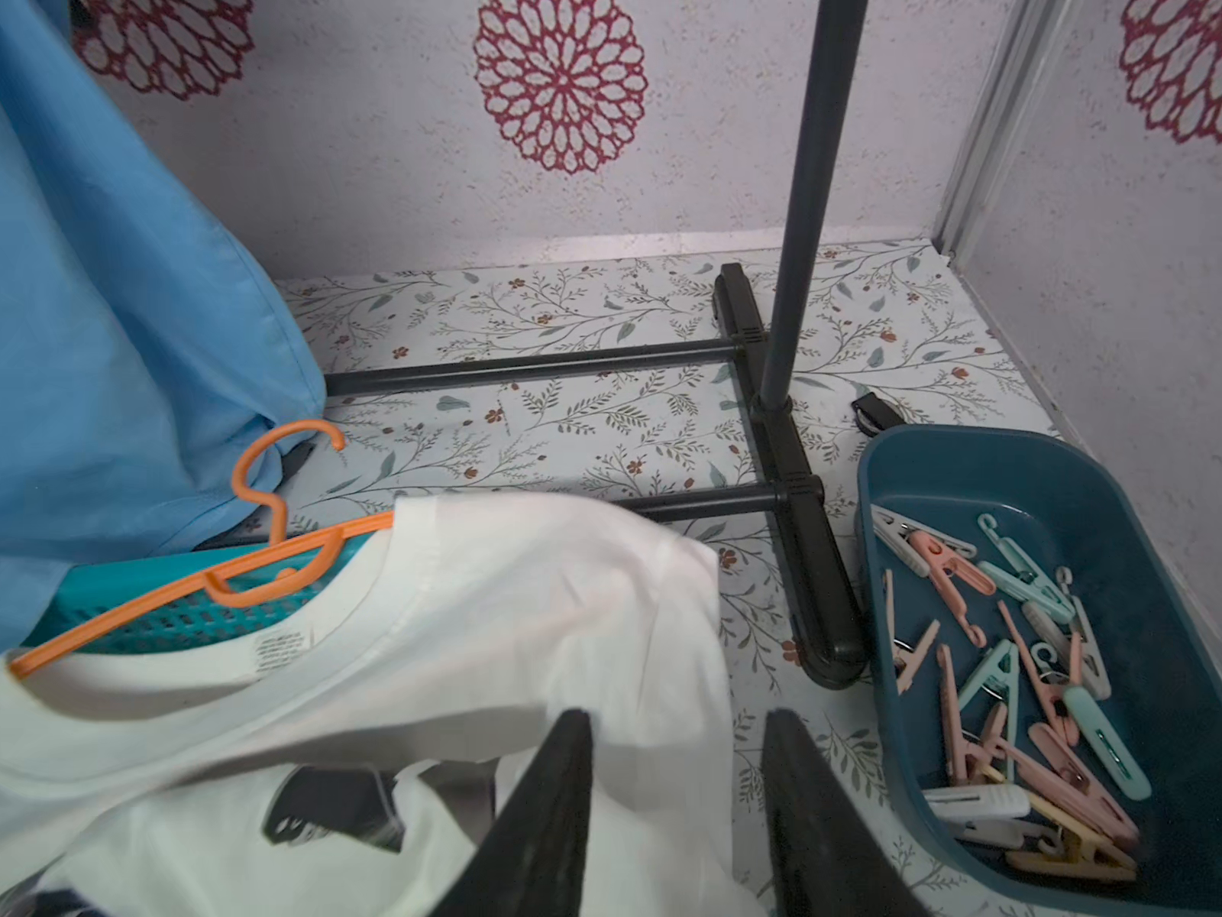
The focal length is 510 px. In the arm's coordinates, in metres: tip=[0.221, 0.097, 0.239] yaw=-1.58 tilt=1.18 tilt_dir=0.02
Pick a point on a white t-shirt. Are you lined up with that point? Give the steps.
White t-shirt: pixel (524, 606)
Going straight down, the gripper lands at: (703, 829)
Offset right in the picture ≈ -0.080 m
Offset up in the picture ≈ 0.077 m
Picture right, in the arm's axes = (cos(yaw), sin(yaw)) = (cos(-1.58), sin(-1.58)) = (-0.009, -1.000)
Picture up, in the arm's axes = (-sin(yaw), cos(yaw)) = (1.000, -0.009)
Move = offset right × picture right + offset up × picture up = -0.080 × (-0.009, -1.000) + 0.077 × (1.000, -0.009) = (0.078, 0.079) m
Target = tip + move = (0.221, 0.097) + (0.078, 0.079) = (0.299, 0.176) m
Length of the move = √(0.078² + 0.079²) = 0.111 m
Lined up (within 0.02 m)? 0.111 ≥ 0.02, so no
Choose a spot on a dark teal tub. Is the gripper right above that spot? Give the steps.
Dark teal tub: pixel (946, 475)
Going straight down, the gripper lands at: (703, 829)
Offset right in the picture ≈ 0.184 m
Offset up in the picture ≈ 0.215 m
Picture right, in the arm's axes = (cos(yaw), sin(yaw)) = (cos(-1.58), sin(-1.58)) = (-0.009, -1.000)
Picture up, in the arm's axes = (-sin(yaw), cos(yaw)) = (1.000, -0.009)
Move = offset right × picture right + offset up × picture up = 0.184 × (-0.009, -1.000) + 0.215 × (1.000, -0.009) = (0.213, -0.186) m
Target = tip + move = (0.221, 0.097) + (0.213, -0.186) = (0.434, -0.089) m
Length of the move = √(0.213² + (-0.186)²) = 0.283 m
Lined up (within 0.02 m)? 0.283 ≥ 0.02, so no
